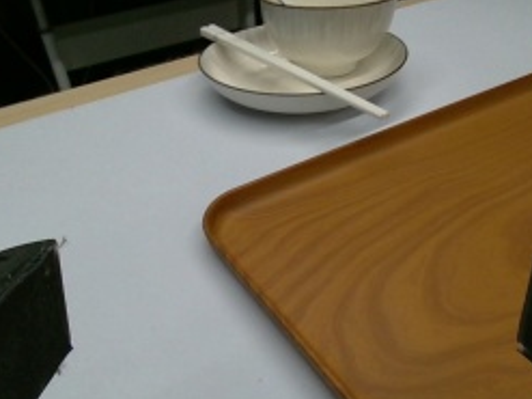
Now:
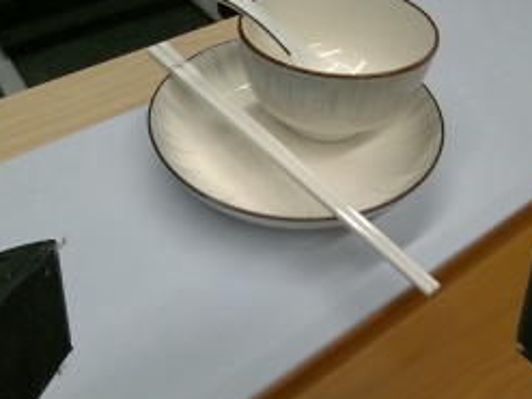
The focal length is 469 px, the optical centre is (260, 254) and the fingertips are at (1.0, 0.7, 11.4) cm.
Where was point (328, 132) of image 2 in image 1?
[329, 64]
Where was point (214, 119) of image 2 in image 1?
[245, 71]
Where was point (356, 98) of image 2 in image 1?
[337, 26]
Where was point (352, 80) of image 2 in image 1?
[330, 11]
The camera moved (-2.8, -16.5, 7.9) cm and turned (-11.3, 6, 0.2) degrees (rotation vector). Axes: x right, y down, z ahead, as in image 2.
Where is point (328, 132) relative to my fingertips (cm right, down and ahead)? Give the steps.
Match in image 1: (329, 64)
Lens distortion: small
With the camera's turn undone = (329, 64) rotated by (11.3, -6, -0.2) degrees = (283, -52)
Parallax in y = -52 - 132 = -184 px
Pixels from centre = -52 - 254 = -306 px
Depth = (focal length * move down - pixels from centre * move ahead) / parallax = (469 * (-16.5) - (-306) * 7.9) / (-184) = (-7738.5 - (-2417.4)) / (-184) = -5321.1 / (-184) = 28.9 cm
Right of the camera = (x - centre x) * depth / focal length = (328 - 260) * 28.9 / 469 = 4.2 cm
Down from the camera = (y - centre y) * depth / focal length = (132 - 254) * 28.9 / 469 = -7.5 cm
From the fingertips = (right, down, depth) - fingertips = (4.2, -7.5, 28.9) - (1.0, 0.7, 11.4) = (3.2, -8.2, 17.5) cm
Is that point where the fingertips would close? no
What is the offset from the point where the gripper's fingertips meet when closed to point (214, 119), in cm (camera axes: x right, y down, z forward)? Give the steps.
Match in image 1: (245, 71)
Lens distortion: small
With the camera's turn undone = (245, 71) rotated by (11.3, -6, -0.2) degrees = (190, -49)
Parallax in y = -49 - 119 = -168 px
Pixels from centre = -49 - 254 = -303 px
Depth = (focal length * move down - pixels from centre * move ahead) / parallax = (469 * (-16.5) - (-303) * 7.9) / (-168) = (-7738.5 - (-2393.7)) / (-168) = -5344.8 / (-168) = 31.8 cm
Right of the camera = (x - centre x) * depth / focal length = (214 - 260) * 31.8 / 469 = -3.1 cm
Down from the camera = (y - centre y) * depth / focal length = (119 - 254) * 31.8 / 469 = -9.2 cm
From the fingertips = (right, down, depth) - fingertips = (-3.1, -9.2, 31.8) - (1.0, 0.7, 11.4) = (-4.1, -9.9, 20.4) cm
Is that point where the fingertips would close? no
